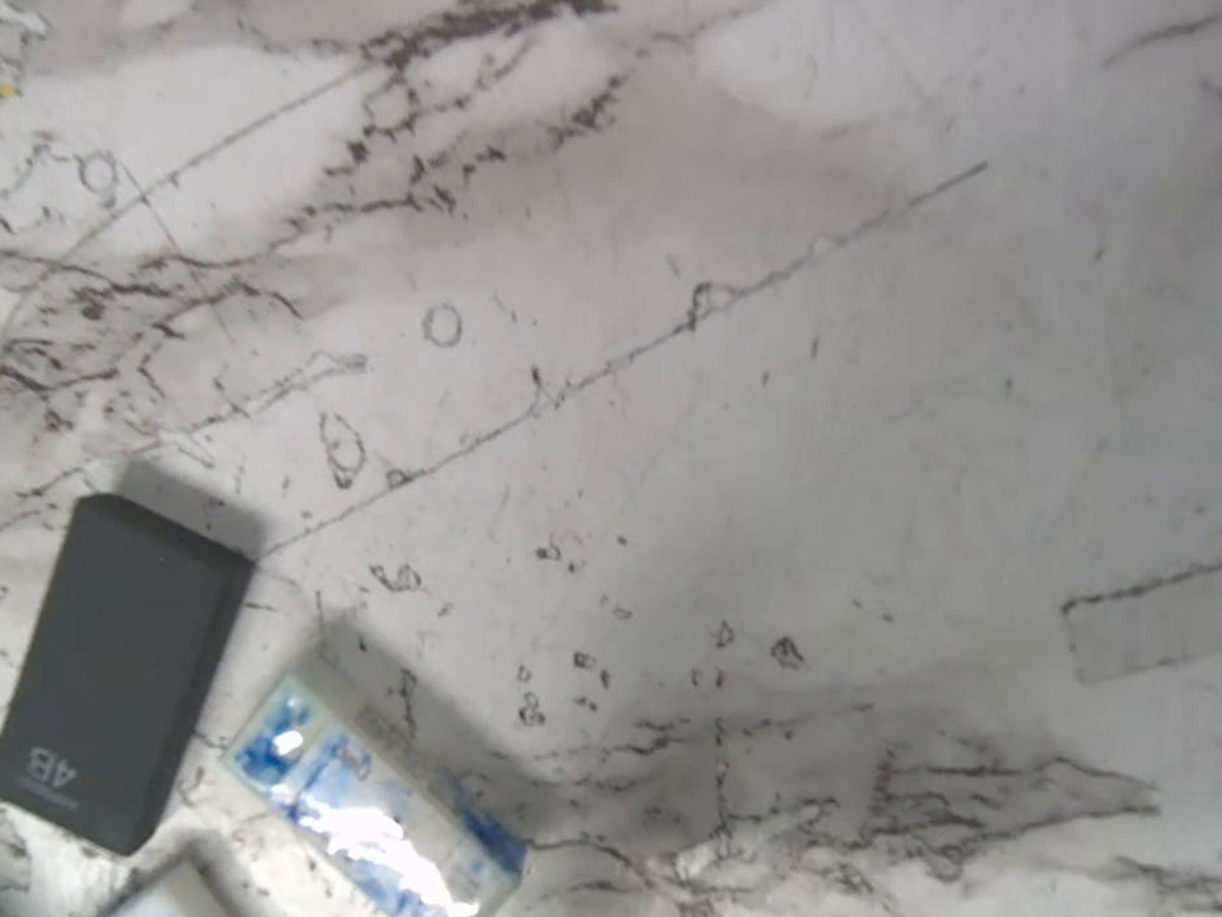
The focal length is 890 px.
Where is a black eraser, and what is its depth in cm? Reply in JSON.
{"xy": [140, 609], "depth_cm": 12.6}
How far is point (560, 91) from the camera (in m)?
0.121
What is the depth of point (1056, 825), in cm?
12.8
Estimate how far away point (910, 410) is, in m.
0.123
